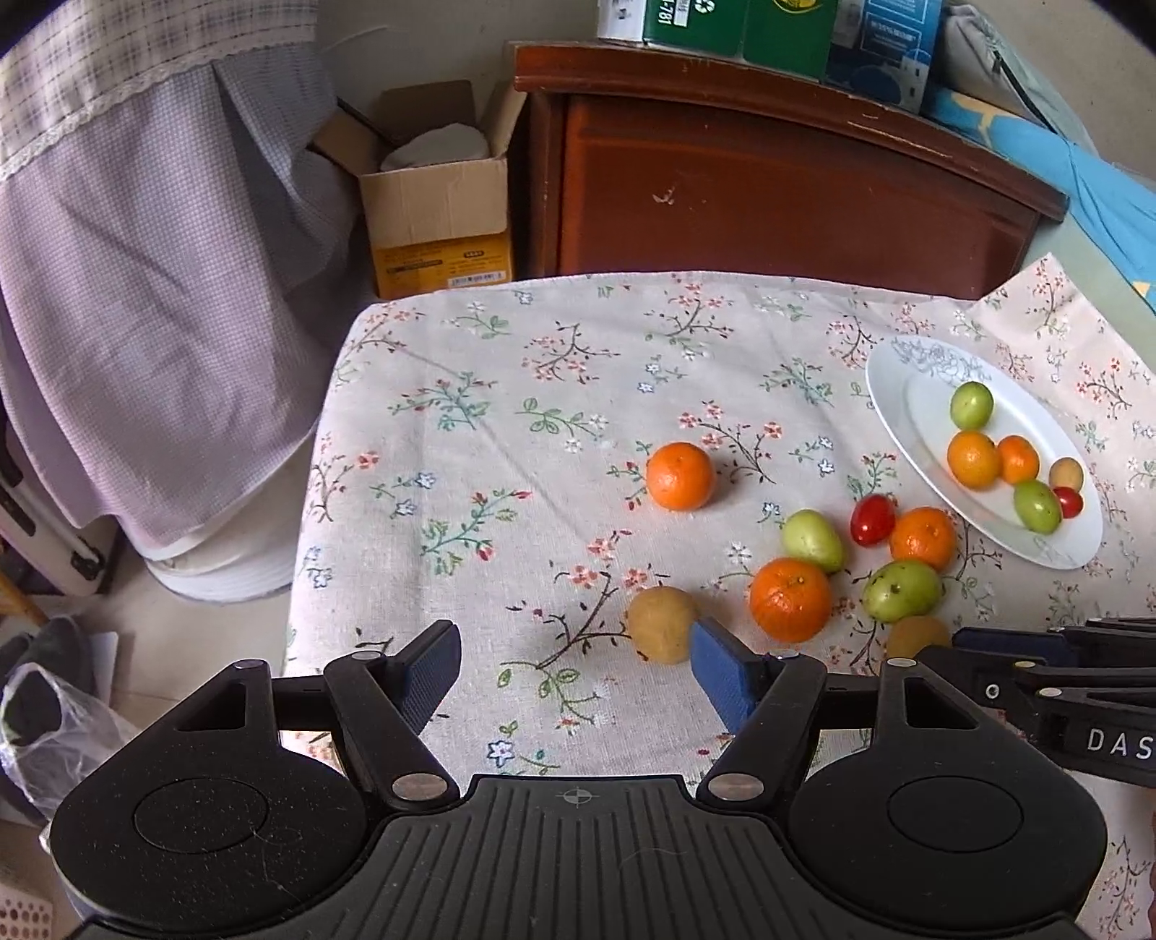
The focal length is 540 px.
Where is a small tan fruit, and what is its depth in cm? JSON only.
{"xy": [662, 624], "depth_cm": 17.7}
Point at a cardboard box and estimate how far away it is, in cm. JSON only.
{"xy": [441, 218], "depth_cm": 40.5}
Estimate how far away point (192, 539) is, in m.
0.44
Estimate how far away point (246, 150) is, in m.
0.27
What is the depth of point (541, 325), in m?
0.32
